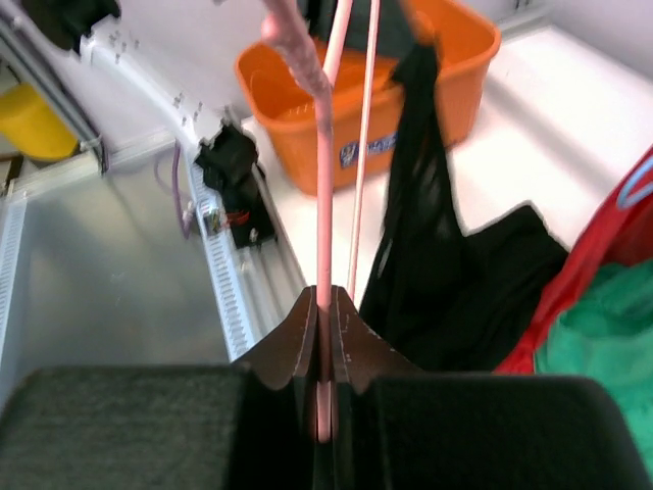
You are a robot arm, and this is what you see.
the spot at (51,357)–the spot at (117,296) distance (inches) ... 4.8
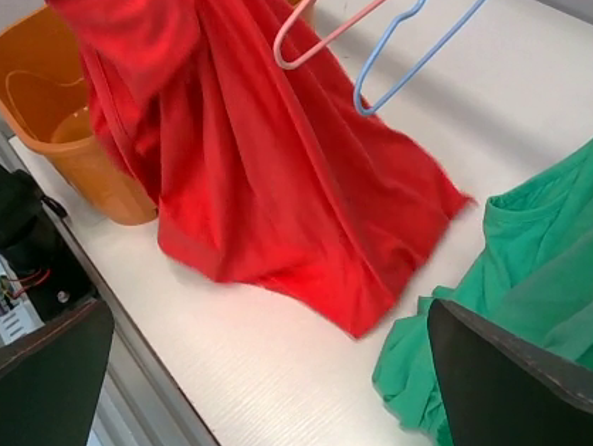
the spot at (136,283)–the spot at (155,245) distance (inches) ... 2.1
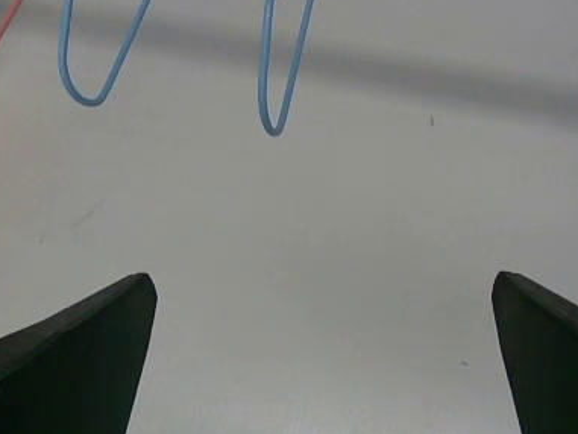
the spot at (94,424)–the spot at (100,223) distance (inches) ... 19.6
